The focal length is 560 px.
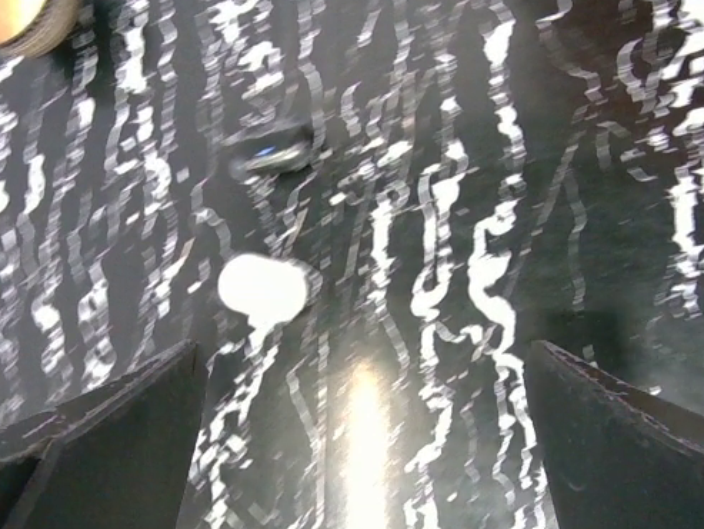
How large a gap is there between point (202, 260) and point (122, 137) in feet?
0.480

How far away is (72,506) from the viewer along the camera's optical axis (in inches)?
3.26

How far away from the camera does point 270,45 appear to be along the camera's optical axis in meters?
0.457

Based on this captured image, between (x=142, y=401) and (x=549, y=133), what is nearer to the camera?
(x=142, y=401)

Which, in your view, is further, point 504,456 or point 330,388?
point 330,388

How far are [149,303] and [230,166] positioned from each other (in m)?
0.134

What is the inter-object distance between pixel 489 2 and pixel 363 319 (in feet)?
0.786

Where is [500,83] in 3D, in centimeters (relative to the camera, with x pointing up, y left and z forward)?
(12.3, -10.1, 38.2)

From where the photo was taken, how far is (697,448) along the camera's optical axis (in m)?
0.075

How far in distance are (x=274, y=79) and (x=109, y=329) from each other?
24.8cm

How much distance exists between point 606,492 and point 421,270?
0.943 ft

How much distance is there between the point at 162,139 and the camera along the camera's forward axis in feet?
1.584

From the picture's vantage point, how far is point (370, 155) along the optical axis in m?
0.409

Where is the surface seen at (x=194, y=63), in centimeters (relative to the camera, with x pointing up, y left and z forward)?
(17.0, 13.3, 48.3)

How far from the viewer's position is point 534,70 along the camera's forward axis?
374 millimetres

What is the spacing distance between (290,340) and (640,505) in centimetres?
33.8

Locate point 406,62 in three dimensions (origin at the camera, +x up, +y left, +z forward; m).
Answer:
(0.147, -0.040, 0.410)

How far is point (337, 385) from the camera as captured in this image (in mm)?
390

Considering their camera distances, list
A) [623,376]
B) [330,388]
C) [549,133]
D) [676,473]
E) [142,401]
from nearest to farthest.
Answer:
[676,473], [142,401], [623,376], [549,133], [330,388]

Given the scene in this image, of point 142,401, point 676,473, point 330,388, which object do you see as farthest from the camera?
point 330,388

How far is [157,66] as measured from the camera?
19.57 inches

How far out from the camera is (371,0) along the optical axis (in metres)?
0.429

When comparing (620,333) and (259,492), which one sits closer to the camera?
(620,333)
